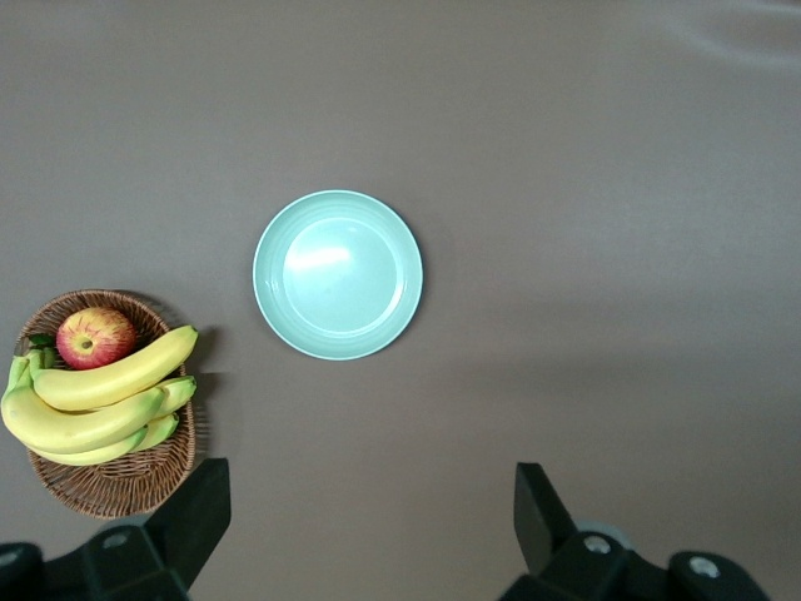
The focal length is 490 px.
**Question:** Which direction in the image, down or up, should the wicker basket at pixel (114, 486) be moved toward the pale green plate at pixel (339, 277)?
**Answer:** up

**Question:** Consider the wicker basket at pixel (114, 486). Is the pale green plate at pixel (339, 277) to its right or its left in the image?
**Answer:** right

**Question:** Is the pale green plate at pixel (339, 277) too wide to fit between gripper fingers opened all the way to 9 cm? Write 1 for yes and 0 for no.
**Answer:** 1

